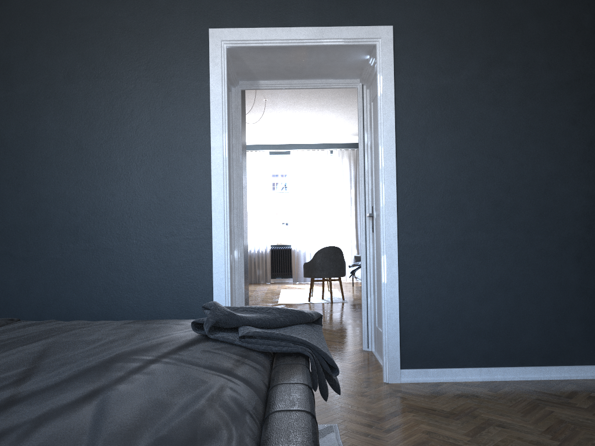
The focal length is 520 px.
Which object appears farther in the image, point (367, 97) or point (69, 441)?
point (367, 97)

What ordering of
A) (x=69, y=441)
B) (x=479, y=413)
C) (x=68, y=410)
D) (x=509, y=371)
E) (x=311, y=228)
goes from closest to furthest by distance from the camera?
(x=69, y=441)
(x=68, y=410)
(x=479, y=413)
(x=509, y=371)
(x=311, y=228)

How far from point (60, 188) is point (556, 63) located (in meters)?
3.28

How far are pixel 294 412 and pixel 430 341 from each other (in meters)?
2.39

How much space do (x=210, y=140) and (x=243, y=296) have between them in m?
1.46

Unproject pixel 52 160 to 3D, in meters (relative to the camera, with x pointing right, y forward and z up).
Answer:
(-1.56, 3.29, 0.45)

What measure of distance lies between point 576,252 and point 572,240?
0.28ft

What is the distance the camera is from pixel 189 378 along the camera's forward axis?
120 centimetres

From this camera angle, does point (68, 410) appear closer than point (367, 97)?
Yes

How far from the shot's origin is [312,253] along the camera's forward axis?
1077 centimetres

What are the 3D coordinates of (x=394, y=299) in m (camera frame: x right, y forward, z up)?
(0.61, 3.27, -0.43)

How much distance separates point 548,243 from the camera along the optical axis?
10.9 ft

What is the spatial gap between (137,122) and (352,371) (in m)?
2.20

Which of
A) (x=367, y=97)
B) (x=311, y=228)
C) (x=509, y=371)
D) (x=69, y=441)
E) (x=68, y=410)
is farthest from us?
(x=311, y=228)

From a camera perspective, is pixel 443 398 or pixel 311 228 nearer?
pixel 443 398

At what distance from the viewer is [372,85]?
4013mm

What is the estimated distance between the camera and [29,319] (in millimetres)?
3276

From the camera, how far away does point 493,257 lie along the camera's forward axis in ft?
10.8

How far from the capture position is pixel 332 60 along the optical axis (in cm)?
377

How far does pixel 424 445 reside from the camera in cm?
229

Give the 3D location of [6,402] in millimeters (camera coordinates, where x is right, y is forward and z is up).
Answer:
(-592, 1049, -349)

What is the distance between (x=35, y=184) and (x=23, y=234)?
0.33 meters

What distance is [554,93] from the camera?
3.32m
